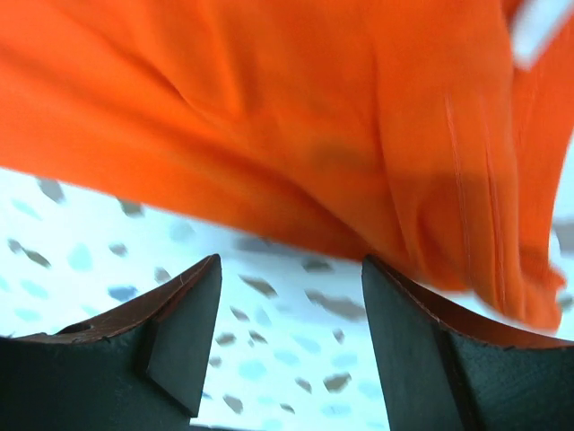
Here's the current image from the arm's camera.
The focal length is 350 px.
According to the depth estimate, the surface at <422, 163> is 122mm from the camera.
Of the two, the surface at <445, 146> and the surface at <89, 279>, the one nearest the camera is the surface at <445, 146>.
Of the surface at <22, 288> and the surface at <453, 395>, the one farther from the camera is the surface at <22, 288>.
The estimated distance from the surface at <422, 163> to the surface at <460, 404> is 80mm.
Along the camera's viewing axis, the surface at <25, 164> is 153mm out.
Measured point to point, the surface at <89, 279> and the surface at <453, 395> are 186mm apart.
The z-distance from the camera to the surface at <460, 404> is 64mm.
